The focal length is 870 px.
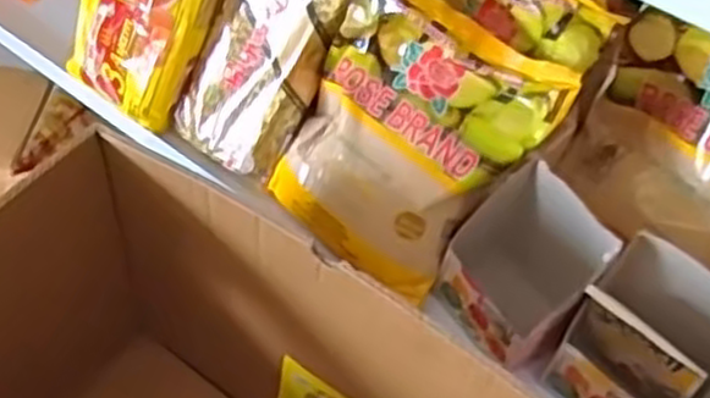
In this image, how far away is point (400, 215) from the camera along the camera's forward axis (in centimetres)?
61.4

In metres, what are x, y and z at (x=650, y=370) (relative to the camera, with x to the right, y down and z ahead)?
(0.179, 0.105, 0.579)

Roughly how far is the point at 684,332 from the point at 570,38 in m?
0.201

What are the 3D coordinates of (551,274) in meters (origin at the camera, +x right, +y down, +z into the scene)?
(0.134, 0.052, 0.642)

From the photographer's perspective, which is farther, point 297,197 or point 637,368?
point 297,197

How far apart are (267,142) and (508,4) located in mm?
206

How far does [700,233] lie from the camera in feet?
2.067

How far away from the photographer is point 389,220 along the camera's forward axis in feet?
2.029

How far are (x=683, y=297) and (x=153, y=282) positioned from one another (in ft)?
1.224

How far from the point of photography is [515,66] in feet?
1.956

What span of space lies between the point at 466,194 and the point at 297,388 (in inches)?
7.17

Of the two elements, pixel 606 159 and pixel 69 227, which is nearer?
pixel 69 227

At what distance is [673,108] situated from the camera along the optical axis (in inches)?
25.87

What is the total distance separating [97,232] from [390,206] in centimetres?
20.9

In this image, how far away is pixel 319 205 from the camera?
0.649 metres

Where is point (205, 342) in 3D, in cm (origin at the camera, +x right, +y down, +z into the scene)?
(-12.5, 11.9, 72.3)

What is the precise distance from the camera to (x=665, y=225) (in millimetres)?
644

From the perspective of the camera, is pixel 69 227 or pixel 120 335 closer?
pixel 69 227

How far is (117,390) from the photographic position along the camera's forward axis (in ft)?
2.311

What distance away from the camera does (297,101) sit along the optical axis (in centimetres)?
67.2

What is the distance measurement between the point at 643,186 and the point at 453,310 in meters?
0.159
